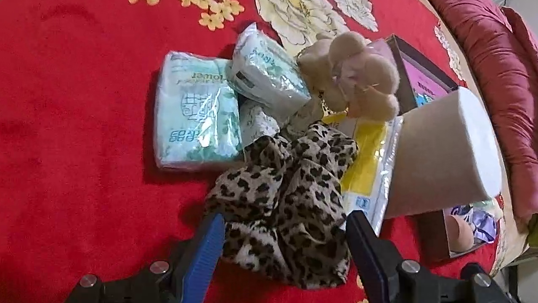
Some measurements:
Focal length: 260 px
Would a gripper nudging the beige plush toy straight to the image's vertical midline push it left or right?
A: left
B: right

A: left

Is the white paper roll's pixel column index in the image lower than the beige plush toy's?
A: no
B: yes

A: no

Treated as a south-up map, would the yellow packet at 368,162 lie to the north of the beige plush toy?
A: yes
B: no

A: yes

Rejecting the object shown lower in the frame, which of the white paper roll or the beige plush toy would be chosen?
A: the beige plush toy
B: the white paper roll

A: the beige plush toy

